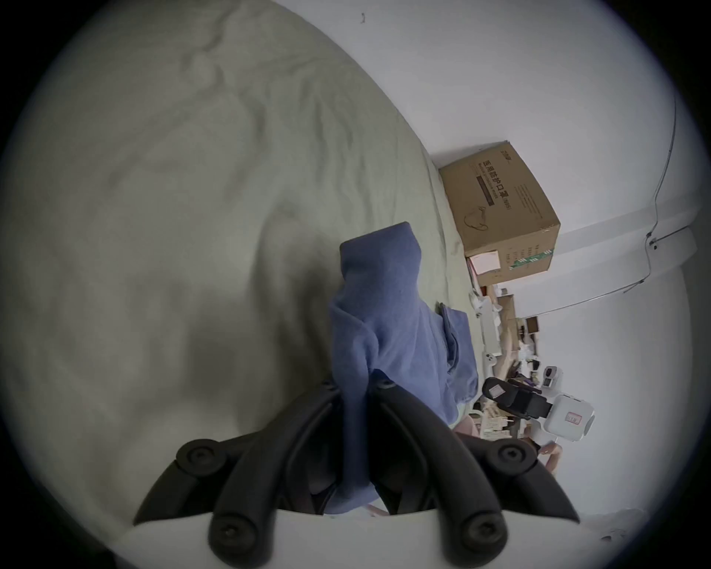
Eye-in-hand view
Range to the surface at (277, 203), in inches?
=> Roughly 5.4 inches from the viewpoint.
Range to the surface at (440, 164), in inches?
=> Roughly 41.2 inches from the viewpoint.
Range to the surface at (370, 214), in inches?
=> Roughly 9.4 inches from the viewpoint.
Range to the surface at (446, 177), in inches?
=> Roughly 40.3 inches from the viewpoint.
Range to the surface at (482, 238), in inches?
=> Roughly 32.2 inches from the viewpoint.
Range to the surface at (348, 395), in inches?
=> Roughly 3.3 inches from the viewpoint.
